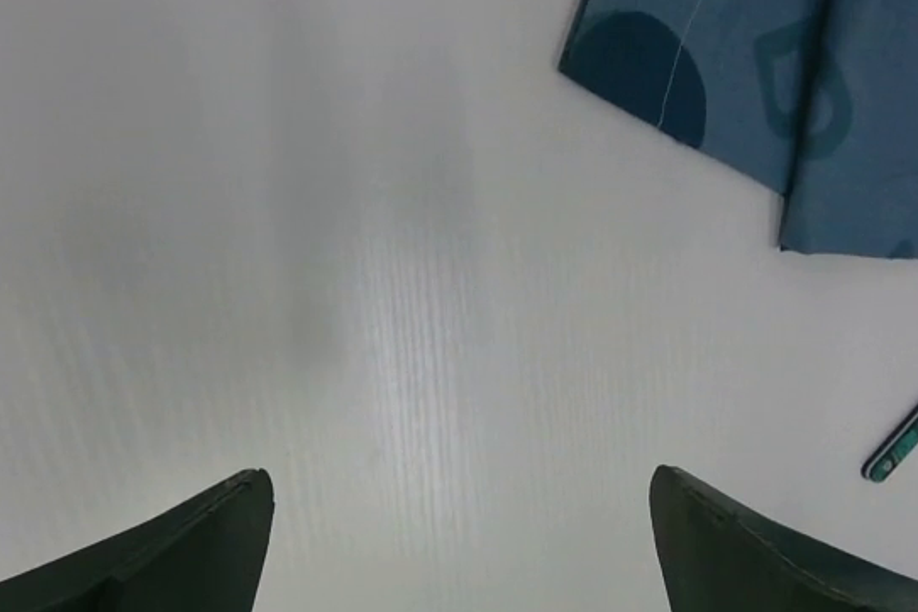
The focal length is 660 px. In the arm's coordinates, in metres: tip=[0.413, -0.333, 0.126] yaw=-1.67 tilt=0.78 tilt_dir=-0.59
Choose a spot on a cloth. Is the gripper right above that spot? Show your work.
Cloth: at (842, 97)
Spot straight below the gripper: (348, 404)
Offset right in the image: about 0.220 m
Offset up in the image: about 0.119 m
Image right, in the arm's axes = (cos(yaw), sin(yaw)) = (cos(-1.67), sin(-1.67)) = (-0.099, -0.995)
Image up, in the arm's axes = (-sin(yaw), cos(yaw)) = (0.995, -0.099)
Move = offset right * image right + offset up * image up = 0.220 * (-0.099, -0.995) + 0.119 * (0.995, -0.099) = (0.097, -0.231) m
Goal = tip + move = (0.413, -0.333) + (0.097, -0.231) = (0.510, -0.564) m
Distance to move = sqrt(0.097^2 + (-0.231)^2) = 0.251 m
Lined up (within 0.02 m)? 0.251 >= 0.02, so no
